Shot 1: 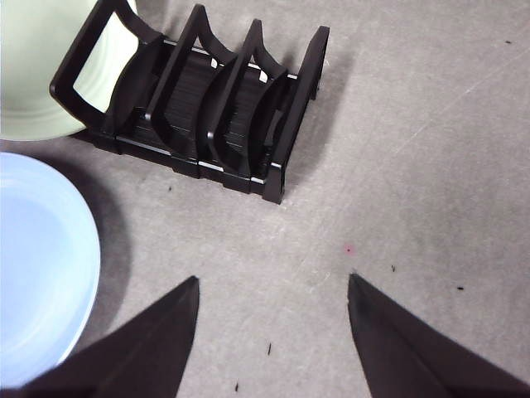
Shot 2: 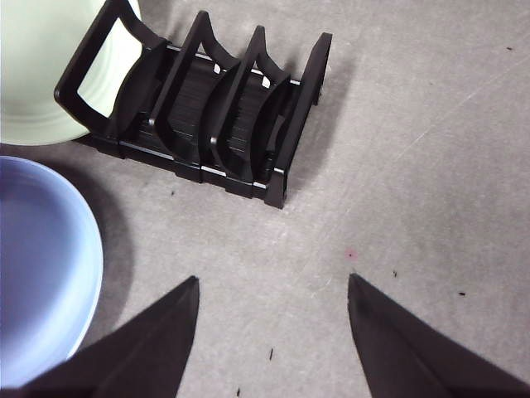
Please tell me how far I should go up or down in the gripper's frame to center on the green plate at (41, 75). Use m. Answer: Just 0.054 m up.
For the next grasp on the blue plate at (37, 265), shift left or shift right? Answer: I'm going with left.
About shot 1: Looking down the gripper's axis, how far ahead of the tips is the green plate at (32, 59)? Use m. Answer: The green plate at (32, 59) is 0.240 m ahead.
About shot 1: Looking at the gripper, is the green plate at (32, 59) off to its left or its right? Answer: I'm going with left.
